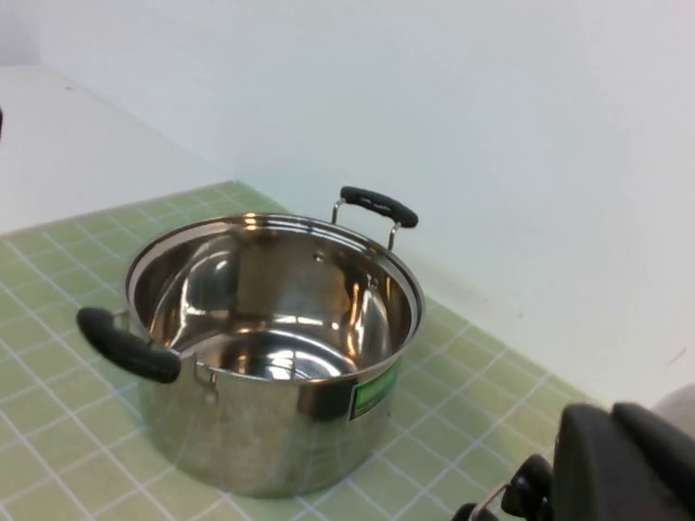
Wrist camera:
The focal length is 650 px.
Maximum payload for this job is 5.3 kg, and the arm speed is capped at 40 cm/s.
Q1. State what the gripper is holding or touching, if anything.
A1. It isn't clear from this view whether the gripper is holding or touching anything.

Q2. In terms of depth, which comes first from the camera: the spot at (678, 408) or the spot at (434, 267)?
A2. the spot at (678, 408)

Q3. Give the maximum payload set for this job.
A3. 5.3 kg

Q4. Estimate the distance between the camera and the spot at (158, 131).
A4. 110.3 centimetres

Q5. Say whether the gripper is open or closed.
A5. Can't tell from this view

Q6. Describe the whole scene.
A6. A shiny, empty metal pot with two black handles and a green label sits on a green surface marked with a pale grid. Plain white walls rise behind it. Dark objects and part of a pale rounded object show at the lower right edge.

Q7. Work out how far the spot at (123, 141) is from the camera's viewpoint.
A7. 104.8 centimetres

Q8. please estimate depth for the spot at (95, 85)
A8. 119.8 centimetres

